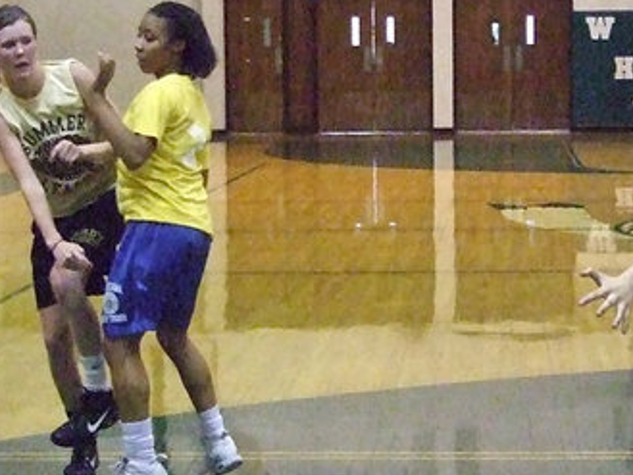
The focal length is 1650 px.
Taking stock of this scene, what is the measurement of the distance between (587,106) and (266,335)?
677 inches

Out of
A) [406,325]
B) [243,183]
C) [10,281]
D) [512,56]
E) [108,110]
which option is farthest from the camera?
[512,56]

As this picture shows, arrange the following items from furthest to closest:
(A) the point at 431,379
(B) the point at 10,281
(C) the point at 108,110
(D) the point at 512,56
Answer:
1. (D) the point at 512,56
2. (B) the point at 10,281
3. (A) the point at 431,379
4. (C) the point at 108,110

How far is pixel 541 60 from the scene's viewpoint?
83.5ft

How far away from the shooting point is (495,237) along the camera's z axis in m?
12.9

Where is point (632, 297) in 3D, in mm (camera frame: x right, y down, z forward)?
(820, 156, 4236)

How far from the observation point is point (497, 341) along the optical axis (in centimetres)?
869

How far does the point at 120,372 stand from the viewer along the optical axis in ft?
18.6

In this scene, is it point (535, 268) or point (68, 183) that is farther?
point (535, 268)

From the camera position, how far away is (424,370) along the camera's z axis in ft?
26.2

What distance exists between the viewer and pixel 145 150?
18.3 ft

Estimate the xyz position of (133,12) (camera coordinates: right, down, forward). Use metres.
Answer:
(-2.82, -3.49, 25.77)

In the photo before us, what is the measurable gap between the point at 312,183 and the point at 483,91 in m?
8.38

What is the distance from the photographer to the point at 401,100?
2597cm

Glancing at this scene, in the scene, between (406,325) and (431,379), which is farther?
(406,325)

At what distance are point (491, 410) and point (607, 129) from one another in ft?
62.1

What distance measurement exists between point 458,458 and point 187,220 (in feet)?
4.75

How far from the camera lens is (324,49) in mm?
25947

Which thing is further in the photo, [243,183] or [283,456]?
[243,183]

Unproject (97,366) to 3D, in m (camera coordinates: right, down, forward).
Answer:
(-0.84, 0.49, 6.43)

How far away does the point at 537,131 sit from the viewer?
84.3 ft

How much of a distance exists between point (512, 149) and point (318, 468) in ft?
54.8

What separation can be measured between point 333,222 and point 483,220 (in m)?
1.30
